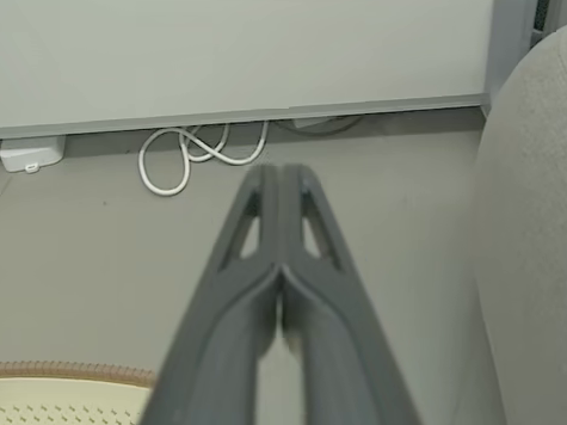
Estimate depth: the point at column 524, row 357. Report lengths in inches.
14.8 in.

In terms of distance from the camera, does the point at column 374, row 253 exceed the point at column 424, row 371? Answer yes or no.
Yes.

Does the point at column 469, row 45 lie farther from the camera than the point at column 561, row 51? Answer yes or no.
Yes.

Depth of the point at column 164, row 295 from the viewer? Report lengths in inches.
27.9 in.

How far is the point at column 34, row 363 from me, looking through this camera? Report lengths in inches.
18.6 in.

What is the Euclidean distance between the point at column 524, row 357 and the point at column 164, row 295? Report lengths in inches.
17.5 in.

The point at column 469, row 45 from the point at column 561, row 51, distance? Report lengths in inches.
13.9 in.

